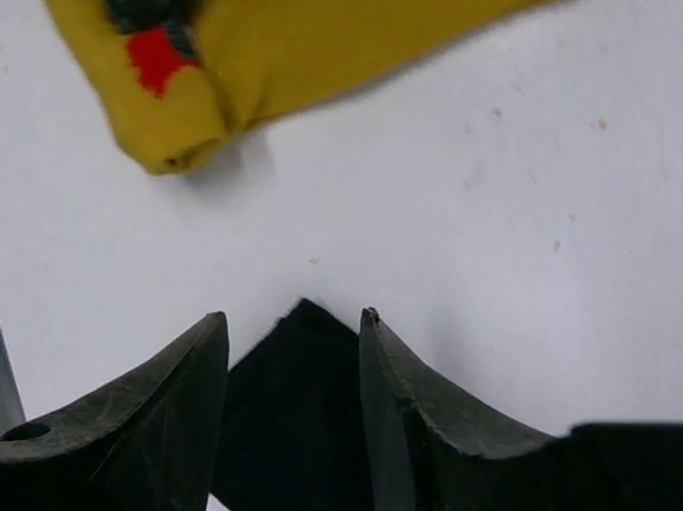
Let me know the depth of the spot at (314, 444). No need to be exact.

Measured from the camera, the spot at (314, 444) is 20 centimetres away.

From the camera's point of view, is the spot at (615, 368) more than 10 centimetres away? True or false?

true

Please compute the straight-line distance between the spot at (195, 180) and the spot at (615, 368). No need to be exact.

The spot at (195, 180) and the spot at (615, 368) sit about 16 centimetres from each other.

